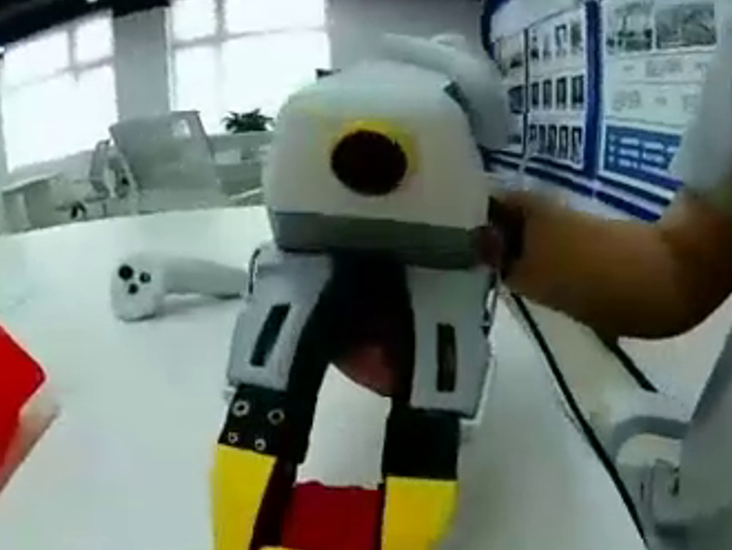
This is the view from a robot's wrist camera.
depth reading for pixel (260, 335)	15.7 cm
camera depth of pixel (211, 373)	30.9 cm
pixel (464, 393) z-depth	14.1 cm
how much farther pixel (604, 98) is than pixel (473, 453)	196.5 cm
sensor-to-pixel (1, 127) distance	397.3 cm
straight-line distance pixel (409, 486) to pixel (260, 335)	7.2 cm
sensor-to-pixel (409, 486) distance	11.9 cm
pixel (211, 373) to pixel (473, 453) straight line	18.5 cm
